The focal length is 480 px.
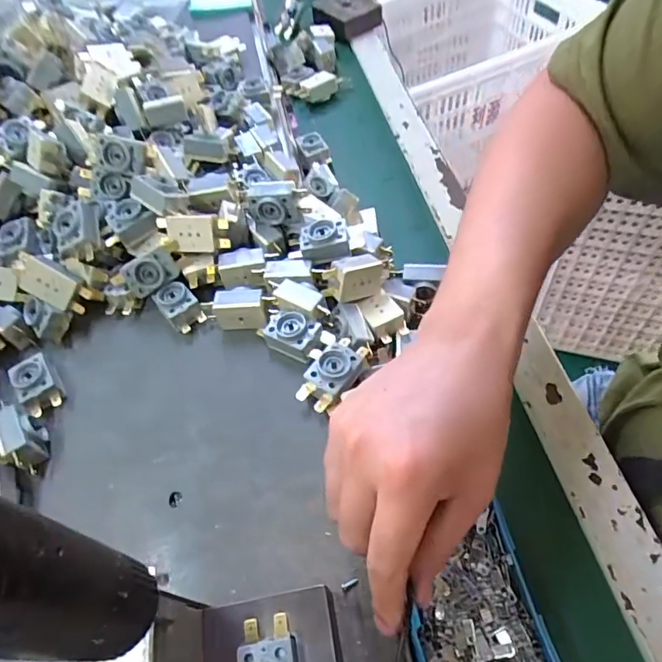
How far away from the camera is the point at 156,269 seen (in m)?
0.380

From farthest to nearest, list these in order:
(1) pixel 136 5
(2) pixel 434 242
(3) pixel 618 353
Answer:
(3) pixel 618 353
(1) pixel 136 5
(2) pixel 434 242

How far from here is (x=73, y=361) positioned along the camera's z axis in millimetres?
384

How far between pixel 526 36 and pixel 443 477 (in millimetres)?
1316

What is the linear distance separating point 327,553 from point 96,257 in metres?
0.293

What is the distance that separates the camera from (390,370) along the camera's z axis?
0.238 metres

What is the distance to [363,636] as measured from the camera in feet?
0.801

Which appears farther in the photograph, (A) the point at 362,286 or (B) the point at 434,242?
(B) the point at 434,242

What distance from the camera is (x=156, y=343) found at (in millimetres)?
382

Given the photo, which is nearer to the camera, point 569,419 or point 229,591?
point 229,591

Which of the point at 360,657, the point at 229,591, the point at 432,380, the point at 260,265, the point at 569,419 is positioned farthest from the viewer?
the point at 260,265

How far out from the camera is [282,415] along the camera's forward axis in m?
0.328

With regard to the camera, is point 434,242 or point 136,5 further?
point 136,5

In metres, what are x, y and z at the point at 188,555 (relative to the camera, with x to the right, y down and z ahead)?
(-0.087, 0.137, 0.281)

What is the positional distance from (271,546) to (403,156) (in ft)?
1.402

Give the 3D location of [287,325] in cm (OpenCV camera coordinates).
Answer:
(-3.1, -0.3, 35.1)

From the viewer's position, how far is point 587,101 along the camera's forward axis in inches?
11.70

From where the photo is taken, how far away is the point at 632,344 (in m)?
1.085

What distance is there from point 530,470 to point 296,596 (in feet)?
0.601

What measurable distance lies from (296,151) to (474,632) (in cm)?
49.1

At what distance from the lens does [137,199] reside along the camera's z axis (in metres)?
0.396

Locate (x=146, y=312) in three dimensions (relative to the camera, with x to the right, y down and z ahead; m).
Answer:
(-0.153, -0.014, 0.401)

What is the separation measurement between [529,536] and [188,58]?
57.1cm
